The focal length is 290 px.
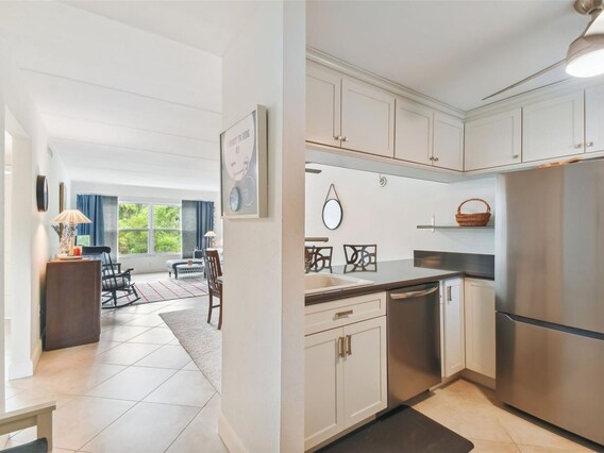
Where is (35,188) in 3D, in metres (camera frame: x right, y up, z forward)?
(-2.42, 0.34, 2.70)

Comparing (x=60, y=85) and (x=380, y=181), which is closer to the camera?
(x=60, y=85)

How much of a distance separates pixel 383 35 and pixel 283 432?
2061 mm

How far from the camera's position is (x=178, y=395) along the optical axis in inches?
89.4

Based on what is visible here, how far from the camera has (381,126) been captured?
2117 mm

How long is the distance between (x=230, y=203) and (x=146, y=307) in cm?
400

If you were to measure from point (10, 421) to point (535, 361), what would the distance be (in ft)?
8.65

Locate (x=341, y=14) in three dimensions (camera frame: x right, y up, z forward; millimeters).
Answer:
(203, 1078, 1490)

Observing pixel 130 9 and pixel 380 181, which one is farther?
pixel 380 181

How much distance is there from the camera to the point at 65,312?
125 inches

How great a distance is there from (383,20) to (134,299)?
5.50 metres

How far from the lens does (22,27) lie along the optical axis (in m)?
1.63

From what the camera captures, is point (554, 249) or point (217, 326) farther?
point (217, 326)

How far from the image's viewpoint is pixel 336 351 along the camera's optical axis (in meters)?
1.62

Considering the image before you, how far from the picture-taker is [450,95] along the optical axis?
2.35 m

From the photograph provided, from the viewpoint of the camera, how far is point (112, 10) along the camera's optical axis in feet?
4.82

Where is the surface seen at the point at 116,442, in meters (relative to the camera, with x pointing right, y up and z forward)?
(-1.10, -1.28, 1.75)

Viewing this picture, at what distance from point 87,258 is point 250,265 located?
2915 mm

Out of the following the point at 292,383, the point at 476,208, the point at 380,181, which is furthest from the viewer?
the point at 380,181

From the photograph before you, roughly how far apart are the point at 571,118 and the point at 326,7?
1.95 m

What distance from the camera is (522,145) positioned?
2.33 metres

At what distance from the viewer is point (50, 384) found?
2398 millimetres

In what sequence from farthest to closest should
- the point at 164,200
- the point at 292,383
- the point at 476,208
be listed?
the point at 164,200 → the point at 476,208 → the point at 292,383
